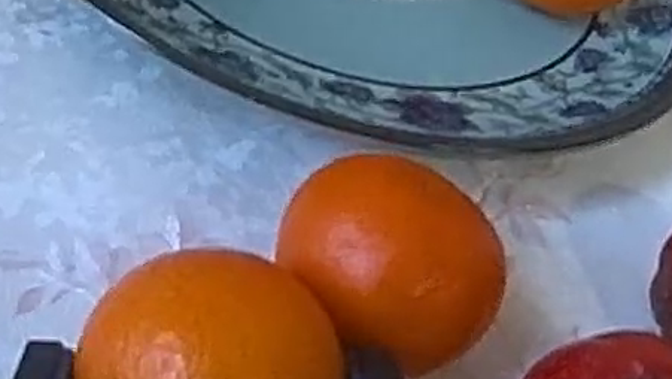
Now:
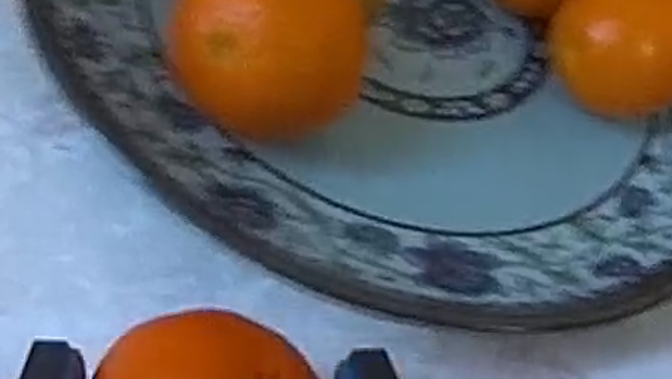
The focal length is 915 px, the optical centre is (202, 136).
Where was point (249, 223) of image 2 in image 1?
[233, 76]
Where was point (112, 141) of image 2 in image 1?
[97, 15]
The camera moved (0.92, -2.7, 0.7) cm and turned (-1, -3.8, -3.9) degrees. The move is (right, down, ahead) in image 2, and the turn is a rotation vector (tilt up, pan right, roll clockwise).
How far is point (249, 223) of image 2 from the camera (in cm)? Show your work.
Same point in image 1: (233, 76)
Lens distortion: small
Without the rotation = (233, 76) rotated by (1, 3.8, 3.9) degrees = (299, 64)
Disparity in y = 64 - 223 = -159 px
Pixels from centre = 64 - 136 = -72 px
Depth = (focal length * move down - pixels from centre * move ahead) / disparity = (915 * (-2.7) - (-72) * 0.7) / (-159) = (-2470.5 - (-50.4)) / (-159) = -2420.1 / (-159) = 15.2 cm
